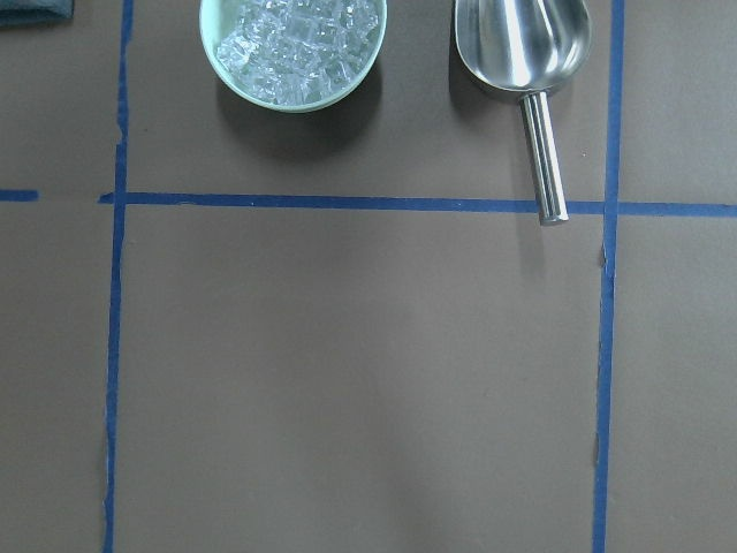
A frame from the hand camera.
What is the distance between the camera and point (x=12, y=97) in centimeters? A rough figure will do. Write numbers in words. Forty-five centimetres.
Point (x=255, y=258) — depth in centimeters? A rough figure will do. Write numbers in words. Forty-four centimetres.
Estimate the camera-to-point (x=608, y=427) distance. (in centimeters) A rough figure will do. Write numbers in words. Forty-two centimetres.
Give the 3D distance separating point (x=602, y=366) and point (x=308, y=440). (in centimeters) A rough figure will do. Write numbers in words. Twenty-four centimetres.
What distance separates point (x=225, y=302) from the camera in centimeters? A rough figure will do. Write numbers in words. Forty-four centimetres.
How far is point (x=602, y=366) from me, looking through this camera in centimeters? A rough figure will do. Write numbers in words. Forty-two centimetres.
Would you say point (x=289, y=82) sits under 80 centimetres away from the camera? Yes.
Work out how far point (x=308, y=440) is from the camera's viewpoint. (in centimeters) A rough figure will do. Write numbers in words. Forty-four centimetres.
